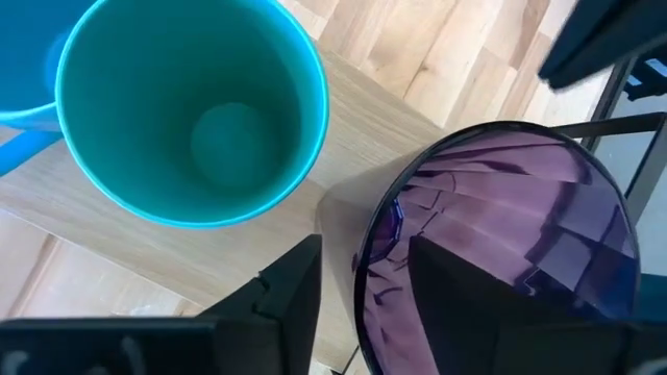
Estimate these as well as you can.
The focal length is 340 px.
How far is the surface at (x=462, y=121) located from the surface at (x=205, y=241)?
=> about 24.3 centimetres
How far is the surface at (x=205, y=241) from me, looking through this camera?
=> about 22.6 centimetres
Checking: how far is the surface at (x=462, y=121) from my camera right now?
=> about 31.3 centimetres
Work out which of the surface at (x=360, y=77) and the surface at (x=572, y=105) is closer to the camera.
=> the surface at (x=360, y=77)
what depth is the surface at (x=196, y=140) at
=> about 22.0 centimetres
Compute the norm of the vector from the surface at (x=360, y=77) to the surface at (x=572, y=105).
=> about 24.2 centimetres
